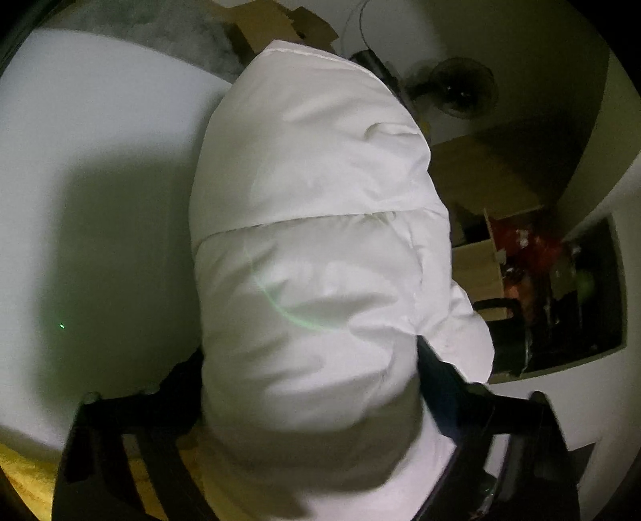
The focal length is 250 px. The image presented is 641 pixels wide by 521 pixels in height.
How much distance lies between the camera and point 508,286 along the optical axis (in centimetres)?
127.2

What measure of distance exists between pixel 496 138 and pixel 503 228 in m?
0.88

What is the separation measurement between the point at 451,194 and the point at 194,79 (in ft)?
6.91

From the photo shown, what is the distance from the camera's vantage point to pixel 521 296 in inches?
49.98

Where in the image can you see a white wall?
(100, 180)

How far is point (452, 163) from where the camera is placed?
1.77 metres

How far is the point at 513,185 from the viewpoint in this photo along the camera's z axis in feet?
4.63

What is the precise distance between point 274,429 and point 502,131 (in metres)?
2.50

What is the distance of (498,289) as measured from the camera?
1.28 meters

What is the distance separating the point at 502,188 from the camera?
4.840 feet

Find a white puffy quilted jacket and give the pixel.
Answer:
(320, 247)

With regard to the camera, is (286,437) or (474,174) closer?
(286,437)

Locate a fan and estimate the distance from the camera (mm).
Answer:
(460, 88), 910 mm

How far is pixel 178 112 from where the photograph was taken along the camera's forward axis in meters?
0.11

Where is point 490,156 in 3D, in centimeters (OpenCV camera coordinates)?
(147.3, -96.5, 153.0)

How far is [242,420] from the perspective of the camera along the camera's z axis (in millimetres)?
65

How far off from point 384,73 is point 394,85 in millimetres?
89

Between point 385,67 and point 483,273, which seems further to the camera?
point 483,273

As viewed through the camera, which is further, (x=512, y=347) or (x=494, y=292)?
(x=494, y=292)

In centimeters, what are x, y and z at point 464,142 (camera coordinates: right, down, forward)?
(132.1, -114.2, 168.6)
